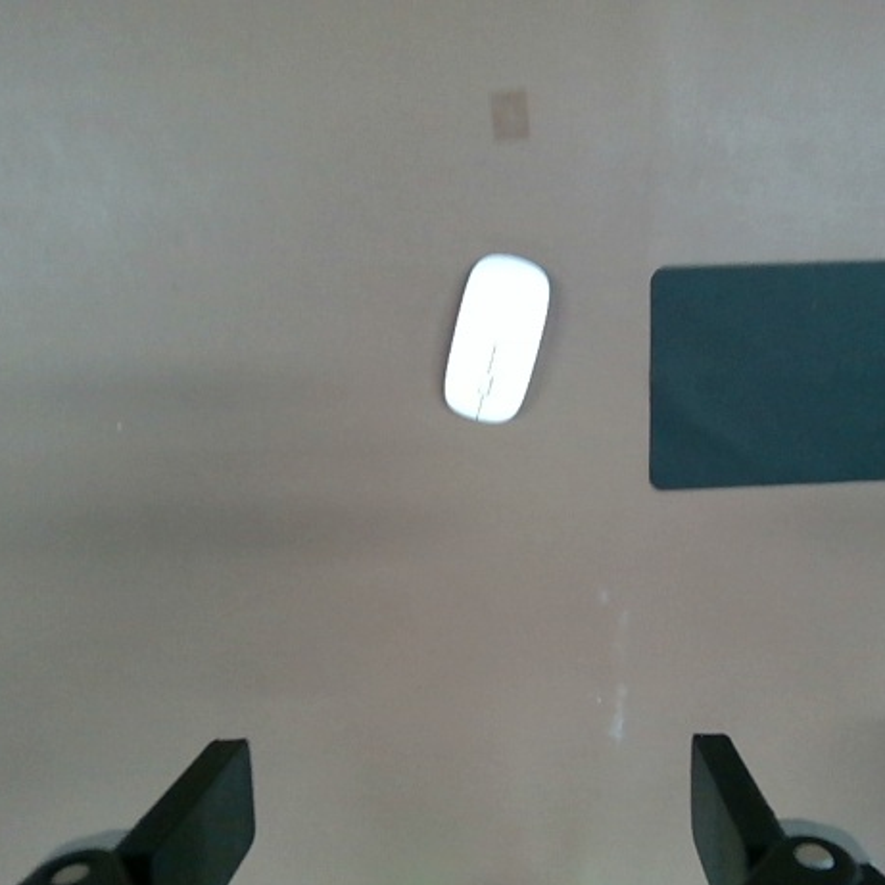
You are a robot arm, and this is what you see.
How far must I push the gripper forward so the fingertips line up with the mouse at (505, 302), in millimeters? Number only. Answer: 364
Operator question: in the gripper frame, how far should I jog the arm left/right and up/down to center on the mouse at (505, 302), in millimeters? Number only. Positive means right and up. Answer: -2, 146
